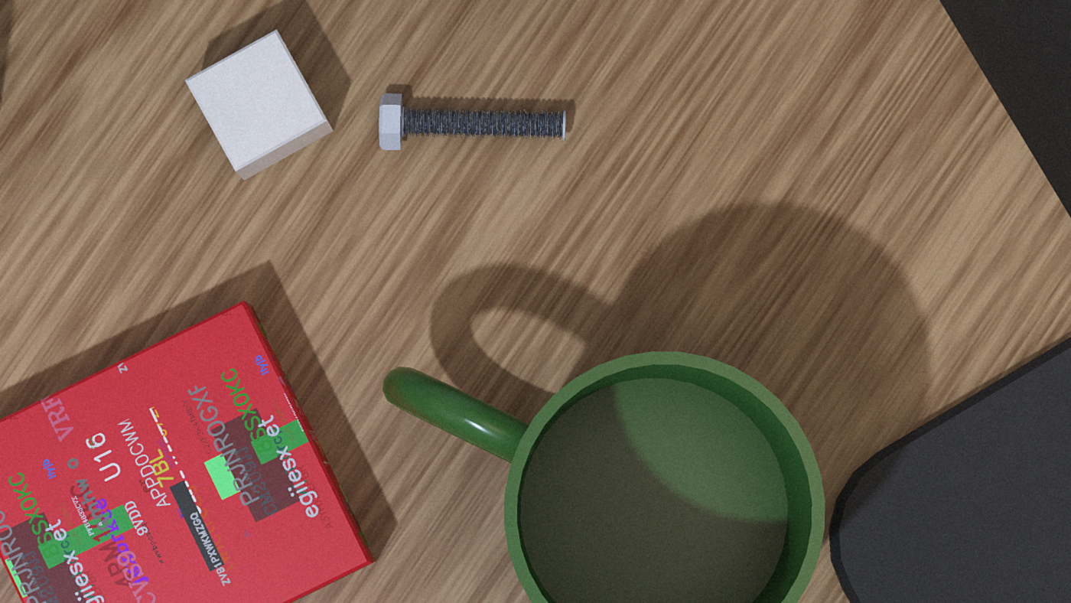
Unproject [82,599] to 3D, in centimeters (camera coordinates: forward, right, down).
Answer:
(89.3, -11.2, 7.3)

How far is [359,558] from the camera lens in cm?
89.3

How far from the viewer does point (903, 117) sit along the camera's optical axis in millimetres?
927

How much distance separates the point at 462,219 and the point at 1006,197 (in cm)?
13.9

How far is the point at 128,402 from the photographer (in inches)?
35.27

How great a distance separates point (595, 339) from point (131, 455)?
4.81 inches

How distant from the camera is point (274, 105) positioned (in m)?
0.902

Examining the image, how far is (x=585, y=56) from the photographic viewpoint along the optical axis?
92.8cm

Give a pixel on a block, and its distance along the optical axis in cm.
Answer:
(258, 105), 90.2 cm

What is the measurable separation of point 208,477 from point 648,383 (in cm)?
11.4

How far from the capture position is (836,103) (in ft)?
3.042

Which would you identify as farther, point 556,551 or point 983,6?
point 556,551

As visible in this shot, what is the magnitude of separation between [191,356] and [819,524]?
0.553 feet

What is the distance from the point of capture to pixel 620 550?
0.917m

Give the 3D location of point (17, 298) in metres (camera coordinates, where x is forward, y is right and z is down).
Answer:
(0.926, -0.132, -0.001)

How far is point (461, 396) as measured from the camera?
845 millimetres
